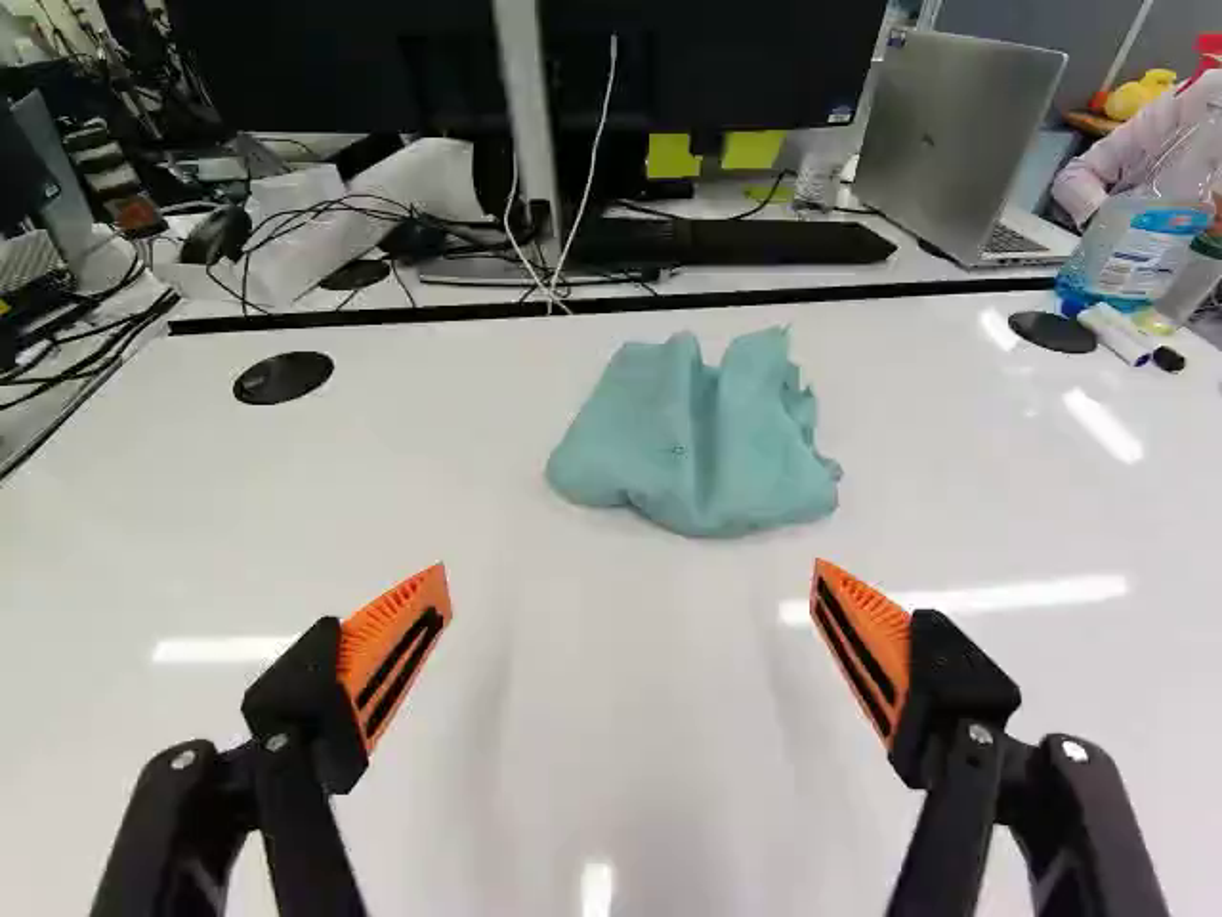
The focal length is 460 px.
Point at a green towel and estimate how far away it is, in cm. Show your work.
Position in the image: (692, 444)
Endpoints: (556, 445), (815, 428)
Apparent size = sqrt((815 - 556)**2 + (445 - 428)**2) = 260 px
Real size ~ 21.1 cm
Depth = focal length * real size / apparent size = 460 * 21.1 / 260 = 37.3 cm
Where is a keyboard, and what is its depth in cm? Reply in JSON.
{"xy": [734, 243], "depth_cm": 60.6}
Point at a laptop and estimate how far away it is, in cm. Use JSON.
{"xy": [965, 142], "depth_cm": 56.2}
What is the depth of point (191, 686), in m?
0.24
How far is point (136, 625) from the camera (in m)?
0.26
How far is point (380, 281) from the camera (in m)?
0.57
